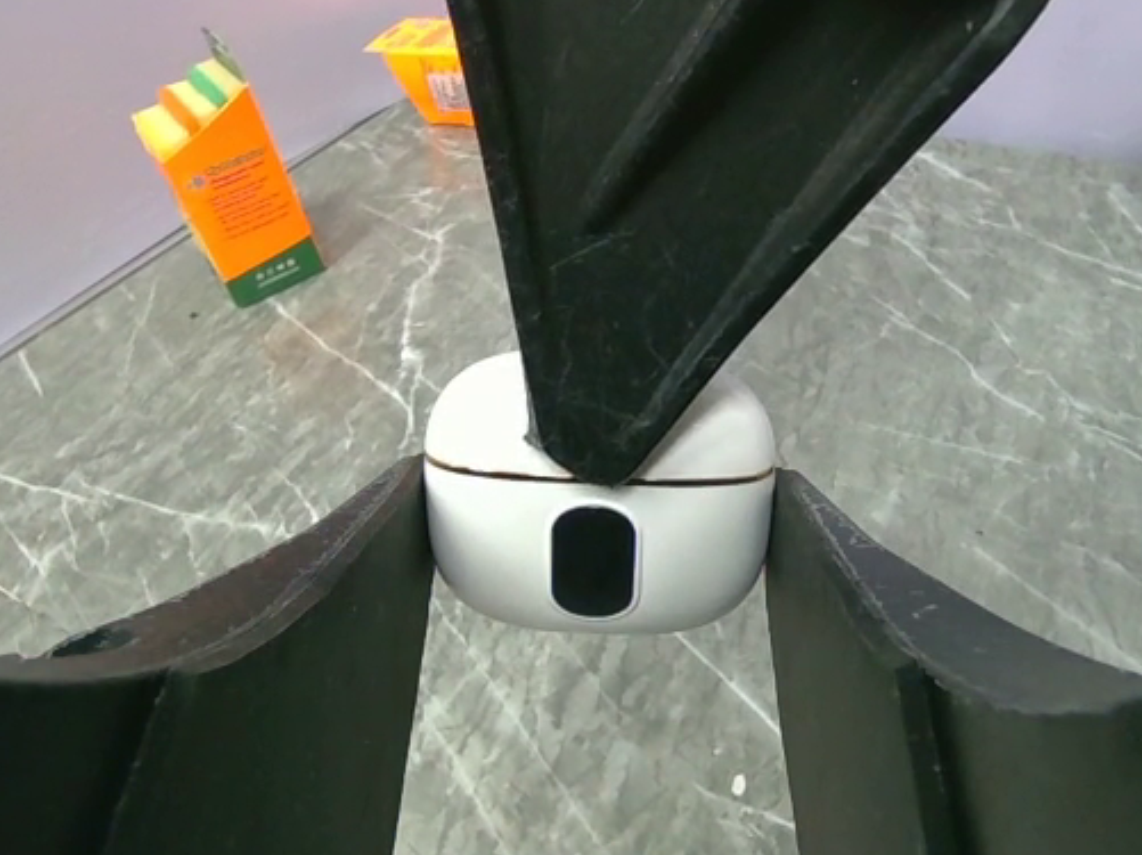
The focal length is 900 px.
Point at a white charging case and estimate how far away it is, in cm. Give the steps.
Location: (539, 548)
Edge pixels: (425, 481), (768, 515)
Size in the image = sqrt((768 - 425)**2 + (515 - 481)**2) = 345 px
True size ~ 5.1 cm
Depth = focal length * true size / size in the image = 900 * 5.1 / 345 = 13.3 cm
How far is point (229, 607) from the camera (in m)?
0.09
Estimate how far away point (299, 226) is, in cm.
61.2
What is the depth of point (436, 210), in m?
0.68
